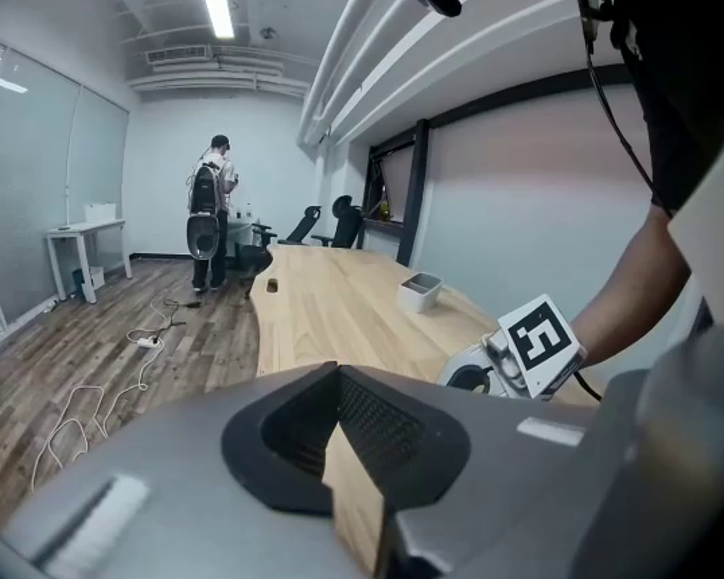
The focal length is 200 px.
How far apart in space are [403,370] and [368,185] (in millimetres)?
2416

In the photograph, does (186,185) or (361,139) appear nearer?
(361,139)

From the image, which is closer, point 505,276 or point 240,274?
point 505,276

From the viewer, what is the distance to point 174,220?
228.2cm

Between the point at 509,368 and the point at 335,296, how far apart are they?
483 millimetres

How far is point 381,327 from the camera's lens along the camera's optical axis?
0.490 meters

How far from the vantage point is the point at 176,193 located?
7.069 feet

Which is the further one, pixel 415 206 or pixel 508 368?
pixel 415 206

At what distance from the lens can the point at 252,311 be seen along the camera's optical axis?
181.8 cm

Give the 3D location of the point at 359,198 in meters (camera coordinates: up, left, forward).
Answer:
(1.119, 0.007, 2.354)

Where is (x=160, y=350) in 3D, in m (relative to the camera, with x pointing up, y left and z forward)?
(-0.482, 1.386, 1.012)

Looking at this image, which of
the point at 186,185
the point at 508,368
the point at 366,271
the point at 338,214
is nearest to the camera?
the point at 508,368

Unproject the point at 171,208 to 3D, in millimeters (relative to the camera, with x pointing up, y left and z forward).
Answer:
(1221, 2951, 2192)

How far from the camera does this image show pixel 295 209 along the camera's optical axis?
305.5cm

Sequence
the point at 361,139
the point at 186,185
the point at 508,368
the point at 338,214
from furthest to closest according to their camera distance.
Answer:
1. the point at 186,185
2. the point at 361,139
3. the point at 338,214
4. the point at 508,368

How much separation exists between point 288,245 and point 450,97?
142.0cm

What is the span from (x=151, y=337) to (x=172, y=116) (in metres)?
3.374

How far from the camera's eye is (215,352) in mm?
1208

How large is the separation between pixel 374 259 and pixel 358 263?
18.0cm

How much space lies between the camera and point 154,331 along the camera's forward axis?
1.135 meters

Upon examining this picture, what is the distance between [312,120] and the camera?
197.2 cm

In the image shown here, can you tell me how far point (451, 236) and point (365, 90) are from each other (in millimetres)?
1439

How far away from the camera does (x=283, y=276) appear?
0.697 metres
